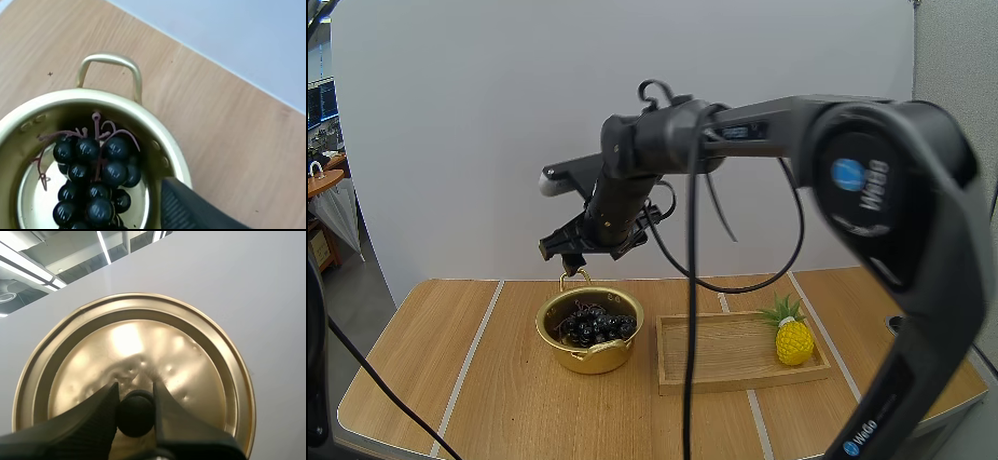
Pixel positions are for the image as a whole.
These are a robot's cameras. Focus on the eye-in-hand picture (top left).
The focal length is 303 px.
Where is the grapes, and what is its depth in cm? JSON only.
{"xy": [93, 210], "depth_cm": 22.0}
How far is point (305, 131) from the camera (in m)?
0.312
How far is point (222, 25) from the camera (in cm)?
35.7
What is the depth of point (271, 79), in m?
0.328
